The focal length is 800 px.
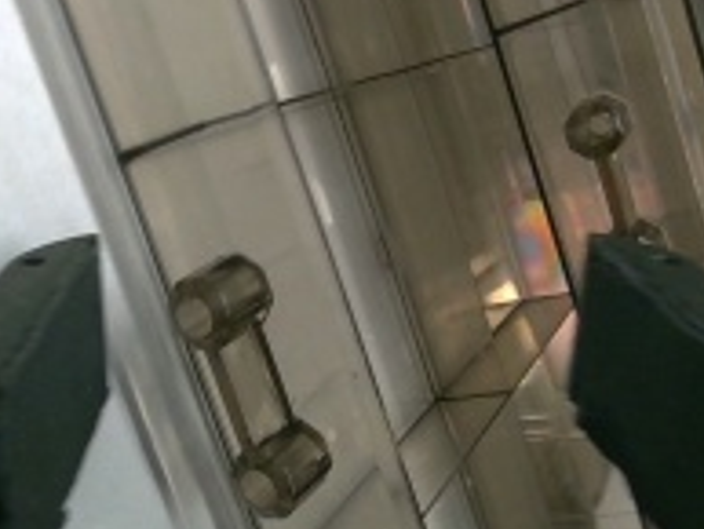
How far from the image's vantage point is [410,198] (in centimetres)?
18.1

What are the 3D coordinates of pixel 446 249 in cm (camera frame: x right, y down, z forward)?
(2.1, -0.3, 18.4)

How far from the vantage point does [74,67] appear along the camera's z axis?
4.44 inches

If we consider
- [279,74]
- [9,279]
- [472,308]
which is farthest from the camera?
[472,308]

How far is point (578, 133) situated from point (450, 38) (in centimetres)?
3.4

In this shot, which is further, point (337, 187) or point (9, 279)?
point (337, 187)

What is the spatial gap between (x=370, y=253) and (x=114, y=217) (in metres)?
0.074

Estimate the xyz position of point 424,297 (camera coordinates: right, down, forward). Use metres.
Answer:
(0.016, 0.007, 0.185)

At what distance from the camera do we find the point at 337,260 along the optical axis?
0.166 metres

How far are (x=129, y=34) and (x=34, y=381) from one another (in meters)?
0.076

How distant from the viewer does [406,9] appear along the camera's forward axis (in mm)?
168

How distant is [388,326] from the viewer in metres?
0.178

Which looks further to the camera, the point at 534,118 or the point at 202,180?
the point at 534,118

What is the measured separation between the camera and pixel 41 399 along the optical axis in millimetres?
67

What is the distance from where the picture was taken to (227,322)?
0.100 metres

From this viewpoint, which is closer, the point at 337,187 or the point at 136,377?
the point at 136,377

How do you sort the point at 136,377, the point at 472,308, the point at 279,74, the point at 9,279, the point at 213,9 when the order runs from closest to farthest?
the point at 9,279, the point at 136,377, the point at 213,9, the point at 279,74, the point at 472,308

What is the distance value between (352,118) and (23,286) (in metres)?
0.115

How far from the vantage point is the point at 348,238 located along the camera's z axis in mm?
171

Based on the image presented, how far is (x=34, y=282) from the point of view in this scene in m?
0.075

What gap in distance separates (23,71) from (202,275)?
0.039 metres

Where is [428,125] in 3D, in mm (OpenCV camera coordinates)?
(16, -30, 174)

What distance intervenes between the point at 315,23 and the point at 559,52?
0.053 metres
